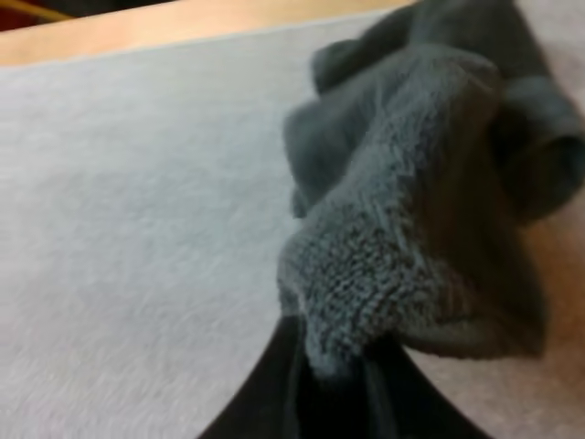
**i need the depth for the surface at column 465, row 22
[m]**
0.372 m

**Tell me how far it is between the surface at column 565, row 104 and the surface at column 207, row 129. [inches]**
10.7 in

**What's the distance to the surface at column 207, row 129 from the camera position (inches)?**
18.6 in

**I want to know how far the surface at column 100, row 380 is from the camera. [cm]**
41.2 cm

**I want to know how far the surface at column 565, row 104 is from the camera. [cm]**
34.4 cm

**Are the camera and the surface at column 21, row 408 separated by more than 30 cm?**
Yes

